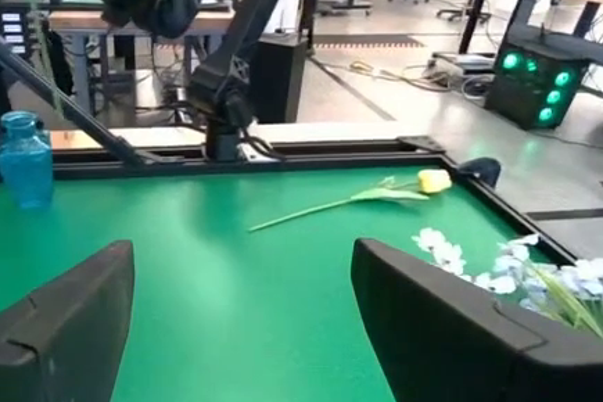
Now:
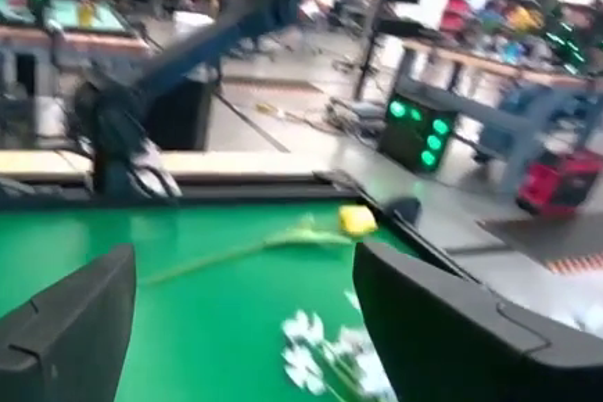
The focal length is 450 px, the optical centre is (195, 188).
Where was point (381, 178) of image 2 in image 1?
[488, 136]
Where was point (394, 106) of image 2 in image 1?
[505, 57]
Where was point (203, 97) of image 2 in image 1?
[294, 61]
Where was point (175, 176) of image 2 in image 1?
[274, 145]
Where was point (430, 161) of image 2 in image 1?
[548, 116]
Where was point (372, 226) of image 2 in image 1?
[448, 187]
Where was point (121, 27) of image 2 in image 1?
[214, 0]
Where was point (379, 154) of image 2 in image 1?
[486, 111]
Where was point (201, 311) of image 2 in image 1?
[298, 250]
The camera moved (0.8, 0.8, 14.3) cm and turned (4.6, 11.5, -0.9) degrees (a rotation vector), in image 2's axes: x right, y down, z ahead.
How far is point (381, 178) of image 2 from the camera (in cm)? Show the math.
Match in image 1: (488, 136)
Lens distortion: small
With the camera's turn undone = (488, 136) rotated by (-4.6, -11.5, 0.9) degrees = (372, 179)
Parallax in x = 372 - 381 = -9 px, too small to triangulate
Depth by eye ≈ 300.3 cm
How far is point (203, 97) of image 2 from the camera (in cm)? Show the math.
Match in image 1: (294, 61)
Lens distortion: small
With the camera's turn undone = (294, 61) rotated by (-4.6, -11.5, 0.9) degrees = (203, 103)
Parallax in y = 103 - 97 = 6 px, too small to triangulate
Depth by eye ≈ 252.2 cm
